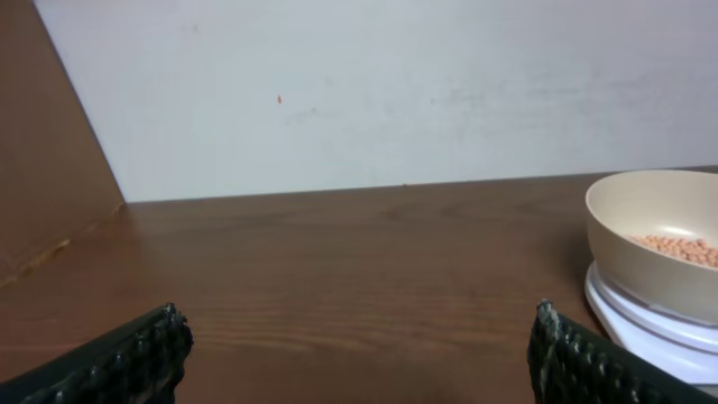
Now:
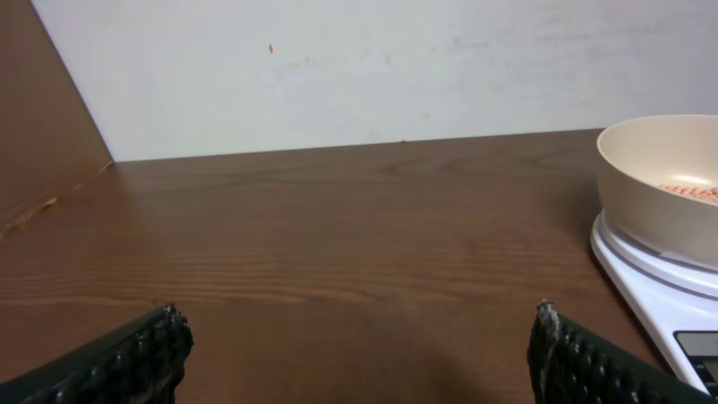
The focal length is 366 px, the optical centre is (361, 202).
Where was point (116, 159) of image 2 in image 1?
[127, 200]
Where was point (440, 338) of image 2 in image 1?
[441, 387]
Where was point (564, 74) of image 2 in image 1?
[556, 124]
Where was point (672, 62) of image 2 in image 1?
[656, 114]
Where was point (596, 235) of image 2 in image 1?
[589, 284]
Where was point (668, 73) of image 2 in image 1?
[652, 124]
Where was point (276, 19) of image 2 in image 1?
[285, 74]
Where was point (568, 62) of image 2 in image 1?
[558, 113]
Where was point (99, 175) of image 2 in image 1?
[111, 216]
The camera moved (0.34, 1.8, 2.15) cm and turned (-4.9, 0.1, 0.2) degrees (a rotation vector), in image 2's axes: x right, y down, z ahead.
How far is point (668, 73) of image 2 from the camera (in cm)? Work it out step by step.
Same point in image 1: (652, 124)
Lens distortion: small
Without the rotation = (652, 124) rotated by (4.9, -0.1, -0.2) degrees = (657, 90)
Disparity in y = 90 - 73 = 17 px
Pixels from centre = 90 - 202 = -112 px
Depth = (focal length * move down - pixels from centre * move ahead) / disparity = (366 * 1.8 - (-112) * 2.15) / 17 = (658.8 - (-240.8)) / 17 = 899.6 / 17 = 52.9 cm
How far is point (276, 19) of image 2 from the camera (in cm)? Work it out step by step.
Same point in image 1: (285, 74)
Lens distortion: small
Without the rotation = (285, 74) rotated by (4.9, -0.1, -0.2) degrees = (281, 38)
Disparity in y = 38 - 19 = 19 px
Pixels from centre = 38 - 202 = -164 px
Depth = (focal length * move down - pixels from centre * move ahead) / disparity = (366 * 1.8 - (-164) * 2.15) / 19 = (658.8 - (-352.6)) / 19 = 1011.4 / 19 = 53.2 cm
